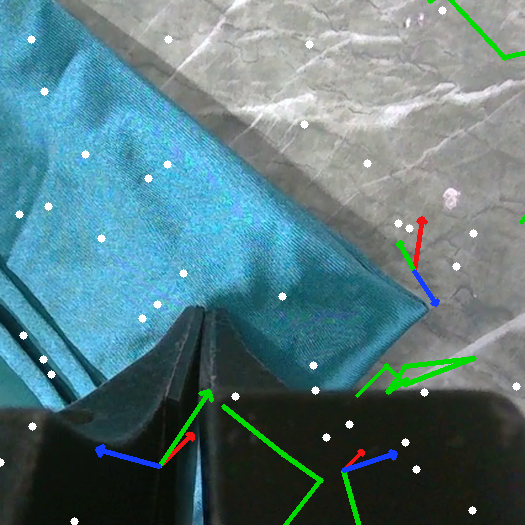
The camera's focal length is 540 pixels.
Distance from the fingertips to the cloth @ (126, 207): 39 mm.
